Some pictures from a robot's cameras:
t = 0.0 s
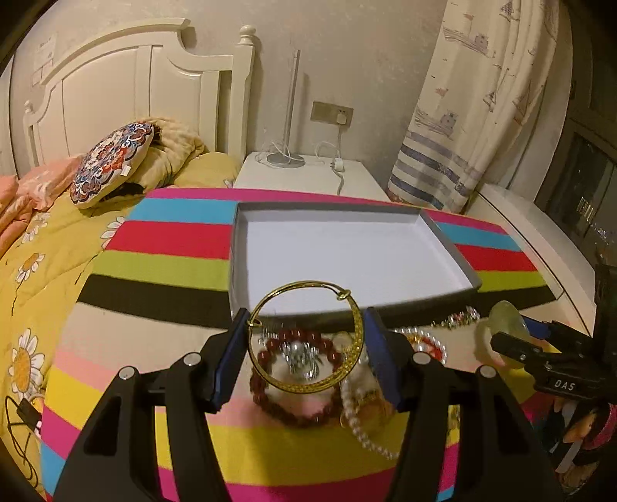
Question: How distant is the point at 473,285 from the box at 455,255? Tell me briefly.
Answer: Best guess: 5.6 centimeters.

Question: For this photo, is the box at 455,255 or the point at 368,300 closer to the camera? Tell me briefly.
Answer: That would be the point at 368,300.

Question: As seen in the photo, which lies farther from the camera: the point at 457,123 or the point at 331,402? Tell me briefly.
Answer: The point at 457,123 is farther.

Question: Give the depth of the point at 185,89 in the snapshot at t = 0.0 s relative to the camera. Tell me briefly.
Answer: Depth: 69.5 centimeters.

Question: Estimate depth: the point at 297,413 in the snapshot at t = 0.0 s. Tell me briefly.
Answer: I'd estimate 14.6 centimeters.

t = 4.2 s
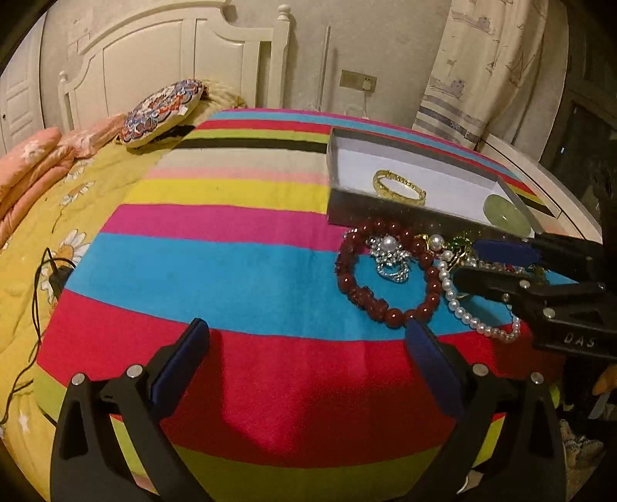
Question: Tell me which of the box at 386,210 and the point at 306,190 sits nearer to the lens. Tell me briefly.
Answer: The box at 386,210 is the nearer one.

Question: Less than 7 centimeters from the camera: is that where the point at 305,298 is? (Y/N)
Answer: N.

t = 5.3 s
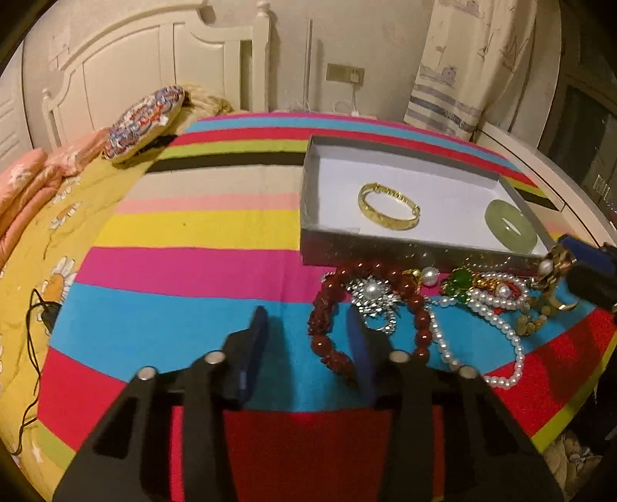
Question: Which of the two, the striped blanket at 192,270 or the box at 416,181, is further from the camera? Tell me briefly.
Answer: the box

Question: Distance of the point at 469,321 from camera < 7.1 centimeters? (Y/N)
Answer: N.

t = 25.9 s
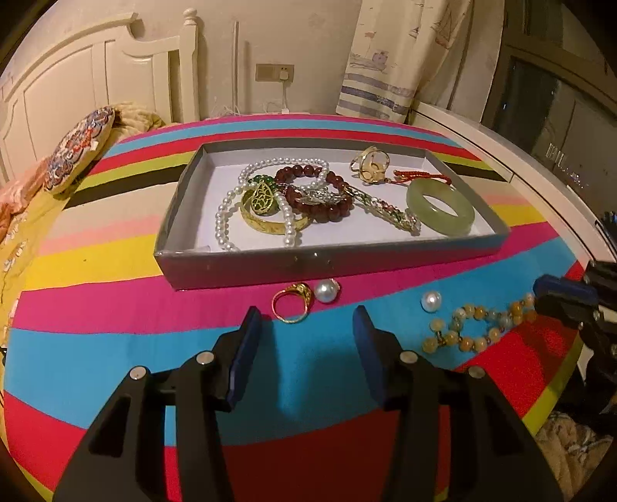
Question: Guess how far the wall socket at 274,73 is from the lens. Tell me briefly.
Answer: Roughly 84.3 centimeters from the viewpoint.

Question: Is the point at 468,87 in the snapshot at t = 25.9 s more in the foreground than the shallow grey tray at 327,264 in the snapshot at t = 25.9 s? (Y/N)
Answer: N.

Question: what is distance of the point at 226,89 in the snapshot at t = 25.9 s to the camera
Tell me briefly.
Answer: Its depth is about 84.1 centimeters.

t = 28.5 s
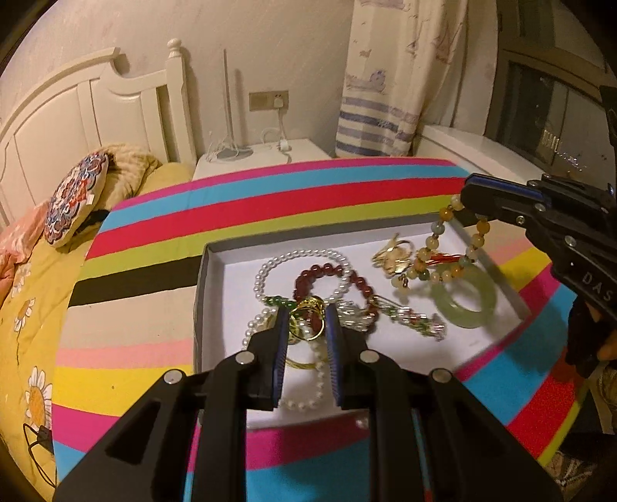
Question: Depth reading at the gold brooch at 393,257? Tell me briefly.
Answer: Roughly 23.0 centimeters from the viewpoint.

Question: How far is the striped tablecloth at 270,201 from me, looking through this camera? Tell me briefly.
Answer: Depth: 33.6 centimeters.

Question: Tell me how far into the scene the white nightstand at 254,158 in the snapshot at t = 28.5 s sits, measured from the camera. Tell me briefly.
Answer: It's about 83.7 centimeters away.

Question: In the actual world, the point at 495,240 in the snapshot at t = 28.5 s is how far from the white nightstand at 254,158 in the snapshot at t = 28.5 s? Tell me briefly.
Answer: approx 81.5 centimeters

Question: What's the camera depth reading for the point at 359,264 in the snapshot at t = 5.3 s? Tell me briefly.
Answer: It's about 15.0 centimeters away.

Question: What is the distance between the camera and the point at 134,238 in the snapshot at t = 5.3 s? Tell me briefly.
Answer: 17.2 centimeters from the camera.

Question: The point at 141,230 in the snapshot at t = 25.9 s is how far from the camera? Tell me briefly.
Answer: Somewhere near 17.0 centimeters.

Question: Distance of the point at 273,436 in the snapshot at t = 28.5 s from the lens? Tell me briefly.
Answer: Around 12.5 centimeters.

